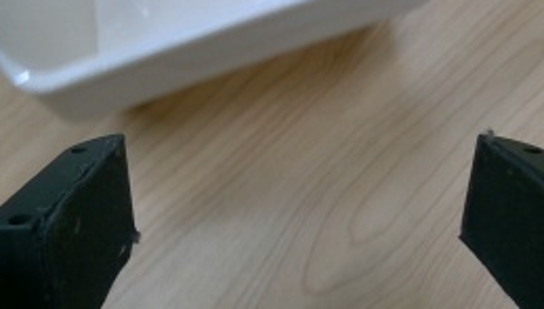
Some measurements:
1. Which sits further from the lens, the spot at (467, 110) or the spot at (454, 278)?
The spot at (467, 110).
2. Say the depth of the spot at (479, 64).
17.0 cm.
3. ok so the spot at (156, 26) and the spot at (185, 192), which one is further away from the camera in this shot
The spot at (156, 26).
